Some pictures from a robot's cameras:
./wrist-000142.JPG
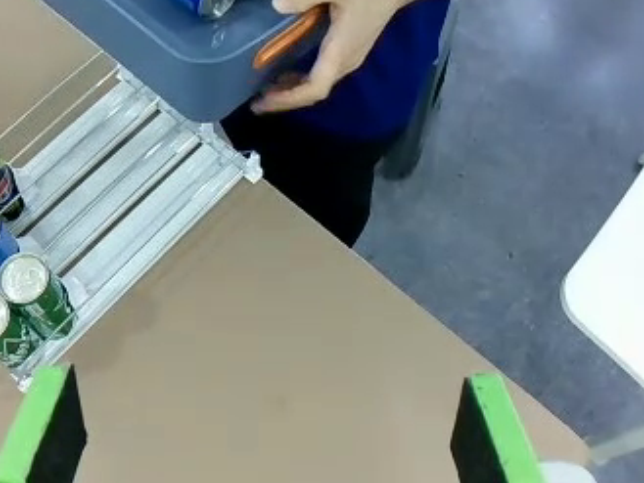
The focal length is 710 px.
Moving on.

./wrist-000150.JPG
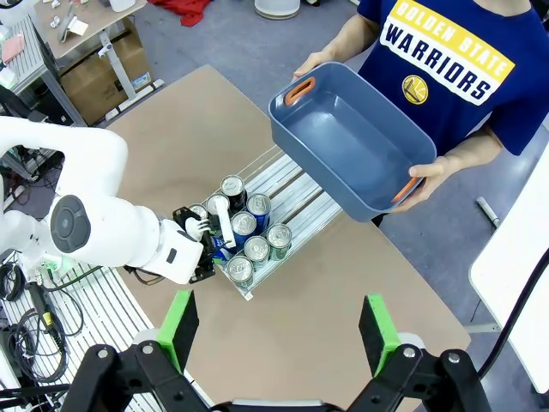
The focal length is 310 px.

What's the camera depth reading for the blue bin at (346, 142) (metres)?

Roughly 0.62 m from the viewpoint.

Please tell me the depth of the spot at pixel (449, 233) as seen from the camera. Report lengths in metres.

I'd estimate 1.71 m.

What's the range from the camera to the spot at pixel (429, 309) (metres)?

0.71 m or so.

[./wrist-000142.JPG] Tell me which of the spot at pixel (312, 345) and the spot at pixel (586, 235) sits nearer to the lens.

The spot at pixel (312, 345) sits closer.

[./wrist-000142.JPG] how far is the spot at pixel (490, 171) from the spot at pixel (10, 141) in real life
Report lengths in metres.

It comes to 1.39 m.

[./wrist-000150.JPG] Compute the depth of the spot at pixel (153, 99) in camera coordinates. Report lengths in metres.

0.90 m from the camera.

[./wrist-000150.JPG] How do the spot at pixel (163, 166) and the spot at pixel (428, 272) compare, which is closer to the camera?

The spot at pixel (163, 166) is in front.

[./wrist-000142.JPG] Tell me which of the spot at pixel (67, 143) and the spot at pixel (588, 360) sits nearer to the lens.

I'd say the spot at pixel (67, 143).

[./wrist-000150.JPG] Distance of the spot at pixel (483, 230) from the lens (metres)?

That's 1.72 m.

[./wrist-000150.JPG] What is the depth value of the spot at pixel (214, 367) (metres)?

The spot at pixel (214, 367) sits about 0.65 m away.

